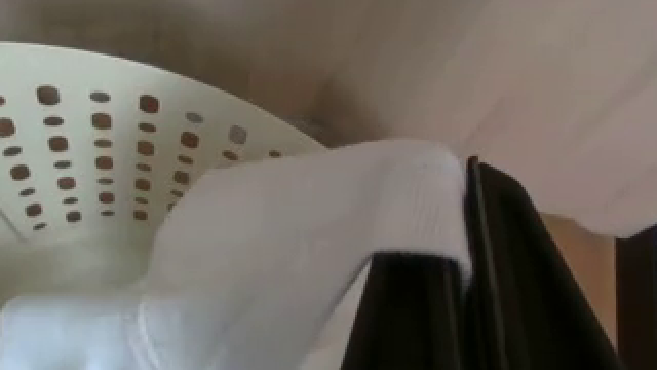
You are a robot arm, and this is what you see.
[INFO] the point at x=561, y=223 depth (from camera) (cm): 91
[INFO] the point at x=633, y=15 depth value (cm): 55
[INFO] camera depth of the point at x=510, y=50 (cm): 63
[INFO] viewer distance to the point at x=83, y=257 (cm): 68
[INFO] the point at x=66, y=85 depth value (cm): 51
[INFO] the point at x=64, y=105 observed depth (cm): 52
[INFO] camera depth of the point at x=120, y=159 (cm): 60
